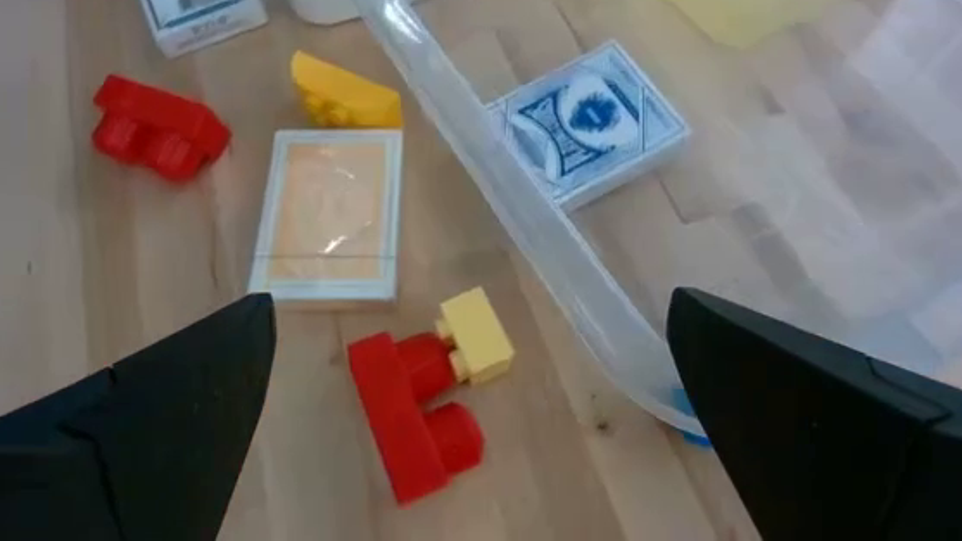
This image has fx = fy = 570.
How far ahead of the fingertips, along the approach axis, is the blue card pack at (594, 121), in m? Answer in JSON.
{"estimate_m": 0.186}
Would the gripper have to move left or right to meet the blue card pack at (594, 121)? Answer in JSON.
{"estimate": "right"}
